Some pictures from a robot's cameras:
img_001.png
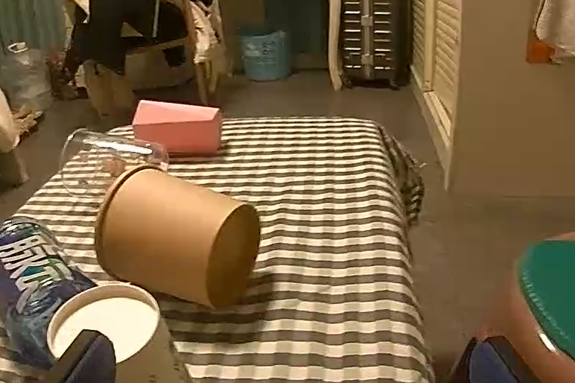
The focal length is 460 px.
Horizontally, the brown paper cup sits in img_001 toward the left.
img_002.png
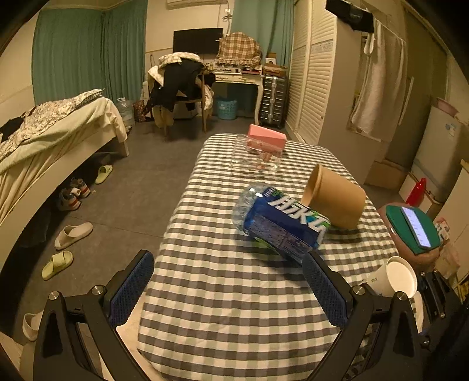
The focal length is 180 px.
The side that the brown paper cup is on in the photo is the right.
